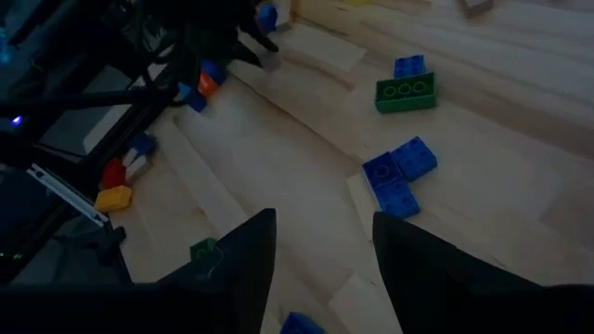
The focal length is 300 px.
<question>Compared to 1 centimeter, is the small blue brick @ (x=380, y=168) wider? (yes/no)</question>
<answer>yes</answer>
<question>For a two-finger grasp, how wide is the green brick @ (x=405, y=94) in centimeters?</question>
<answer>Looks like 4 centimeters.</answer>
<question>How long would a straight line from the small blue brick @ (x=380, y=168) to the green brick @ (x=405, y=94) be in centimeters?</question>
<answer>approx 9 centimeters</answer>
